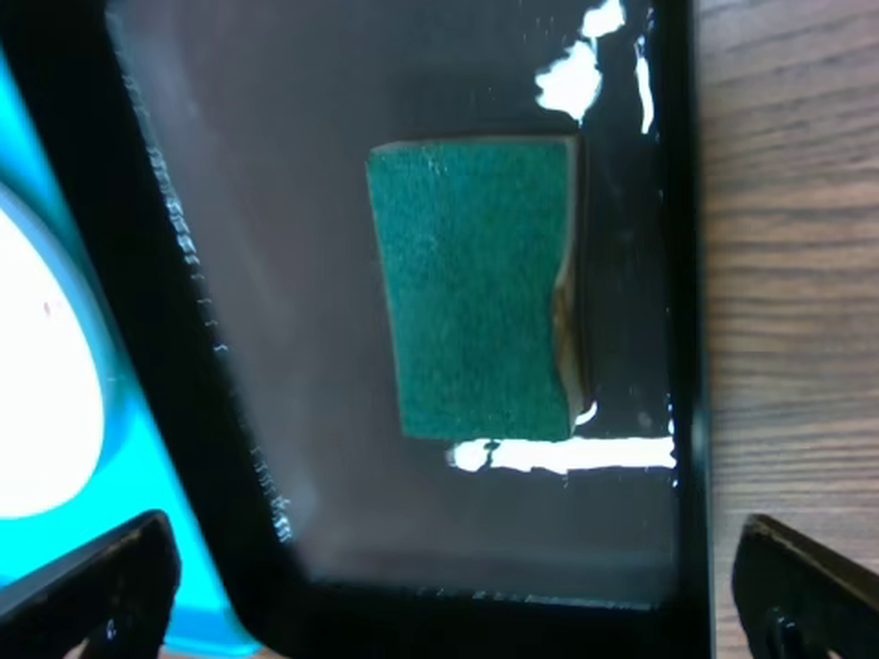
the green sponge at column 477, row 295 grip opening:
4.9 cm
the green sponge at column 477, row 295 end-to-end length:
9.1 cm
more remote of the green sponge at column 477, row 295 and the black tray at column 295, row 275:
the black tray
